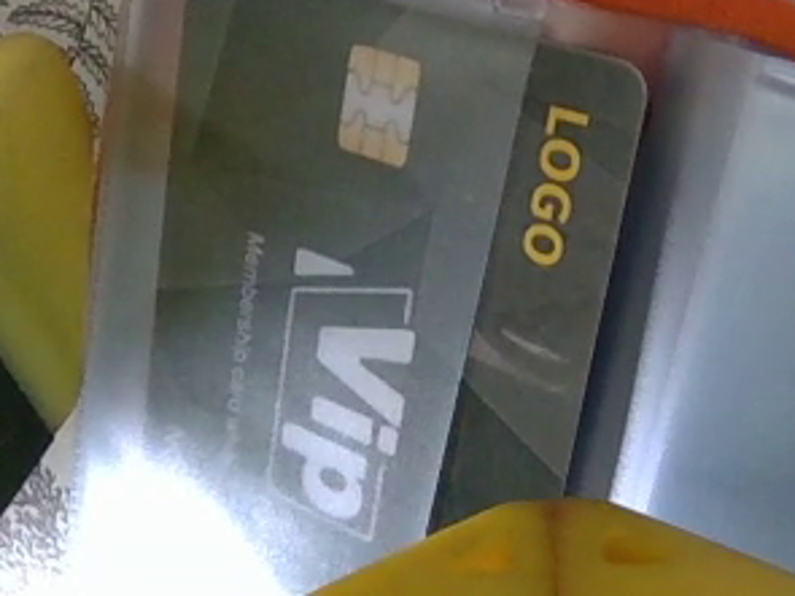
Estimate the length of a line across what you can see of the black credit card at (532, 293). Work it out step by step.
True size ≈ 1.2 cm
Opposite edges: (487, 284), (603, 309)
Size in the image = √((603 − 487)² + (309 − 284)²) = 119 px
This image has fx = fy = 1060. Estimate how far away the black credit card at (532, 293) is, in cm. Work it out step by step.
Depth = focal length × true size / size in the image = 1060 × 1.2 / 119 = 10.7 cm
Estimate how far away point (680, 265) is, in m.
0.098
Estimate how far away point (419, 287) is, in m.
0.109
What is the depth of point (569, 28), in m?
0.100
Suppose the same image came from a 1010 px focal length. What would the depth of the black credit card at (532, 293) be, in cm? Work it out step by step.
Depth = focal length × true size / size in the image = 1010 × 1.2 / 119 = 10.2 cm
